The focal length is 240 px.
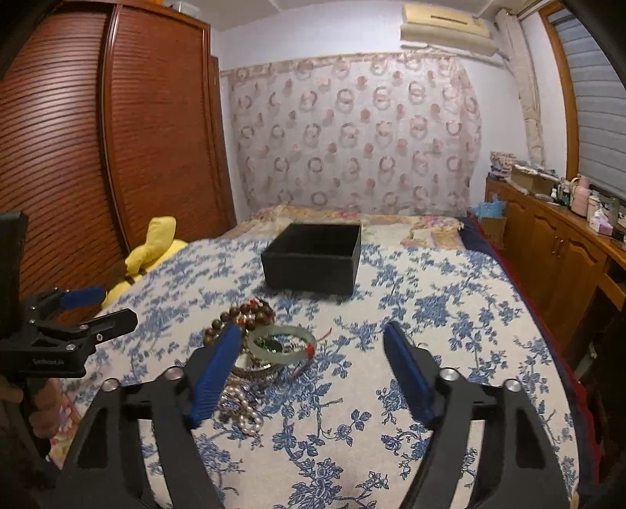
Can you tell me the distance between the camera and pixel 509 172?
52.78 inches

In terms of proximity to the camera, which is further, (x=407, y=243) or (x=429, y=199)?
(x=429, y=199)

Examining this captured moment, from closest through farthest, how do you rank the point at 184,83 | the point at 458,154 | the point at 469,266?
the point at 469,266
the point at 184,83
the point at 458,154

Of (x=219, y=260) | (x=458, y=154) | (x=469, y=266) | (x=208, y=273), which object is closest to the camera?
(x=469, y=266)

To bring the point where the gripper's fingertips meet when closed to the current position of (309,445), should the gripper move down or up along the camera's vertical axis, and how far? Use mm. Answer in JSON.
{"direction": "down", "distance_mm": 108}

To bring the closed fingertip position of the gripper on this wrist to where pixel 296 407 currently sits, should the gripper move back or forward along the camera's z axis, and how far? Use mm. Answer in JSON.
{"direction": "forward", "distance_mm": 57}

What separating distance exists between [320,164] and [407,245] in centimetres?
133.0

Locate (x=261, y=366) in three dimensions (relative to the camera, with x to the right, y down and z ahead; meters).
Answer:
(-0.048, 0.099, 0.215)

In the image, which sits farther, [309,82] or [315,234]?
[309,82]

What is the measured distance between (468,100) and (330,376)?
237.4cm

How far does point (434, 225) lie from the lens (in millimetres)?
1254

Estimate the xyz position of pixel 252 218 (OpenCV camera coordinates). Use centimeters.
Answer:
(-38.0, -29.0, 148.6)

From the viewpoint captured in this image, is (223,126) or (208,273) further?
(223,126)

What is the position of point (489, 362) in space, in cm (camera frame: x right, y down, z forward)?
(19.0, 10.5, 19.0)

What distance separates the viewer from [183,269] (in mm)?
436

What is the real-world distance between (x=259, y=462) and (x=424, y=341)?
20.6 cm

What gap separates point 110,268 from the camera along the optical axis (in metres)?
0.714

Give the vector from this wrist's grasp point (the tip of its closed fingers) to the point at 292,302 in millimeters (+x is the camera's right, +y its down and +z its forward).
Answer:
(-28, 15, 195)

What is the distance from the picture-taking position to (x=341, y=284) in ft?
1.055

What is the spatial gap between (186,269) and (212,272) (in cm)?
7.1

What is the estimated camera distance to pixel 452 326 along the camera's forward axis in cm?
24.9

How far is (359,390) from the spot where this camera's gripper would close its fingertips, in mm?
112

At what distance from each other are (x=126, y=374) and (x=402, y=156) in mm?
2220

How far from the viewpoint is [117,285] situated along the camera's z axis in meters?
0.530

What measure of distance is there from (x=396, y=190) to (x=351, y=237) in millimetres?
1850

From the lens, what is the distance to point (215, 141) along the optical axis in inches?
48.97

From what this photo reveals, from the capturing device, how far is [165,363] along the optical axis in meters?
0.229
